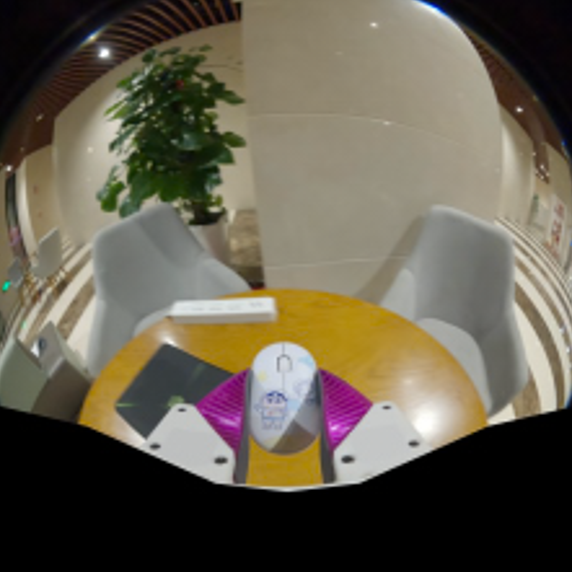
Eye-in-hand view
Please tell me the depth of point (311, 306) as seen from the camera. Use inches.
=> 19.8 inches
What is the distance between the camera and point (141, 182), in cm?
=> 92.8 centimeters
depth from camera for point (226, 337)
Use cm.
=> 44.5 centimeters
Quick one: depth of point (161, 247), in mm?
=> 944 millimeters
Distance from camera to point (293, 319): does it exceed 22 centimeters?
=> yes
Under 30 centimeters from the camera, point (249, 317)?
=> no
